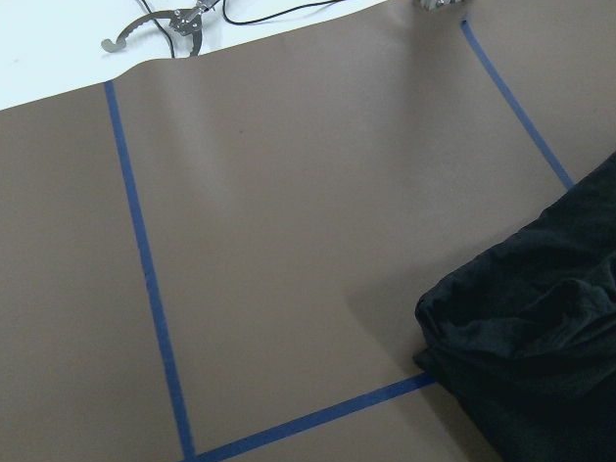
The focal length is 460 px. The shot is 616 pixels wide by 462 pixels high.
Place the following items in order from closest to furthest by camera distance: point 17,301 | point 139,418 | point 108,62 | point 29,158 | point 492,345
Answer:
point 492,345 < point 139,418 < point 17,301 < point 29,158 < point 108,62

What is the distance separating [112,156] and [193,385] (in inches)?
9.69

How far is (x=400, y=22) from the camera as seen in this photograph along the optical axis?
1.721ft

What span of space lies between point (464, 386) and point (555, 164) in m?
0.242

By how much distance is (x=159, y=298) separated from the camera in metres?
0.401

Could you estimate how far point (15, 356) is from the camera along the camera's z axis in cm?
38.5

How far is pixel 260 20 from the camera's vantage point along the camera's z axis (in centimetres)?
68.4

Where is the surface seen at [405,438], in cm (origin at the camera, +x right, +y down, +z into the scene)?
(7.5, 16.0, 34.8)

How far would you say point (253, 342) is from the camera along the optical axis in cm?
38.3

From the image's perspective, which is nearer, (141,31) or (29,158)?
(29,158)

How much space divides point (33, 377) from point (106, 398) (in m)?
0.067

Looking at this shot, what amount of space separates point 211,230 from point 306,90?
0.610 feet

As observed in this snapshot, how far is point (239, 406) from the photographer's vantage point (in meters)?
0.362

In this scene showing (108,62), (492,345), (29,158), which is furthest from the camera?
(108,62)

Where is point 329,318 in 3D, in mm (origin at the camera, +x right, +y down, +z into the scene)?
(18, 75, 389)

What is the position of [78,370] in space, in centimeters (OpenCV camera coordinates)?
(-19.1, 11.6, 37.8)

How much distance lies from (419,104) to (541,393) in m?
0.297

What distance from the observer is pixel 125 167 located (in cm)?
45.8

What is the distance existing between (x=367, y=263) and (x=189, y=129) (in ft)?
0.759

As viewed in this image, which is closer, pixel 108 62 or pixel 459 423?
pixel 459 423

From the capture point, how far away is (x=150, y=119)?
0.480 meters

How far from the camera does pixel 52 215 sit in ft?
1.440
